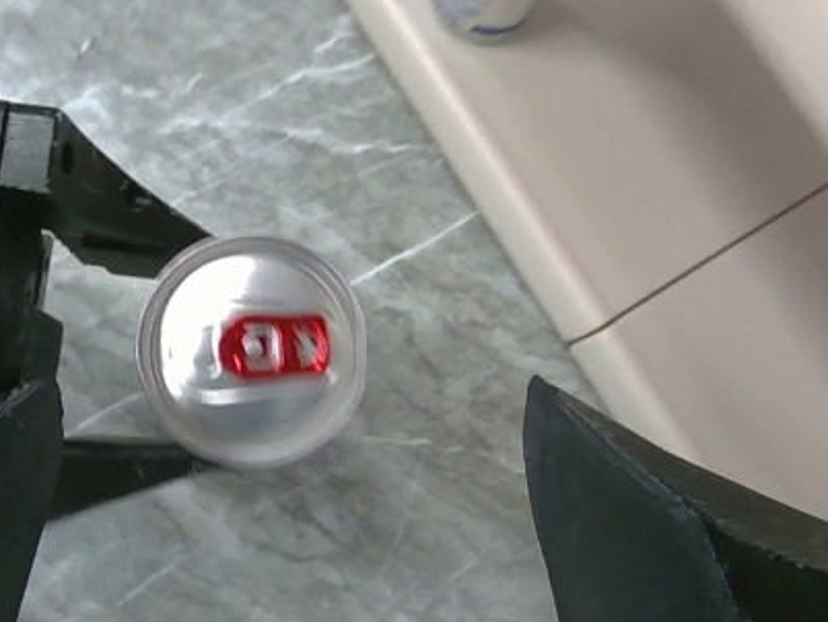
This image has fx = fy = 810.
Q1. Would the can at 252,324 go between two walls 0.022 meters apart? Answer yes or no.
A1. No

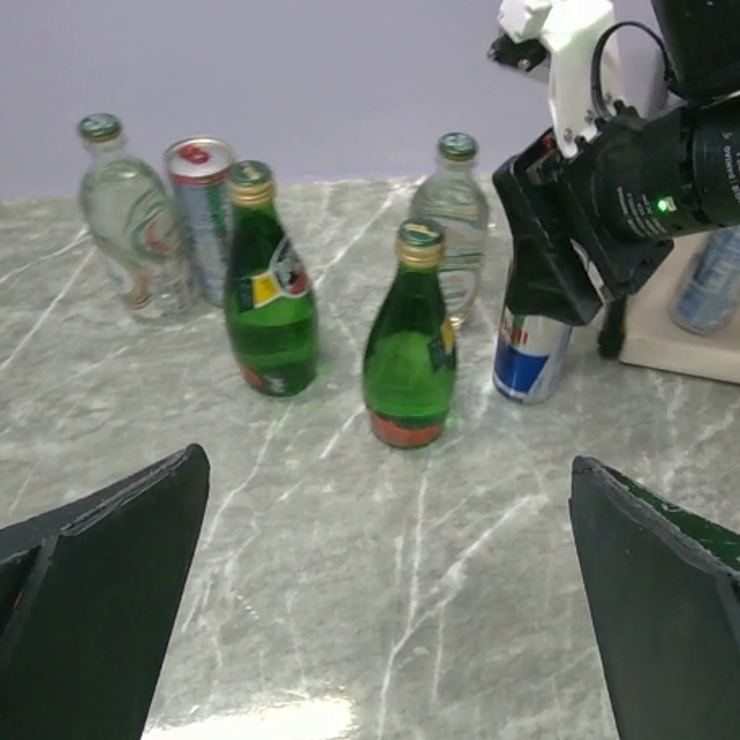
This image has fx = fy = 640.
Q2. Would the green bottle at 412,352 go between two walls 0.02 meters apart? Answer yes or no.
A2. No

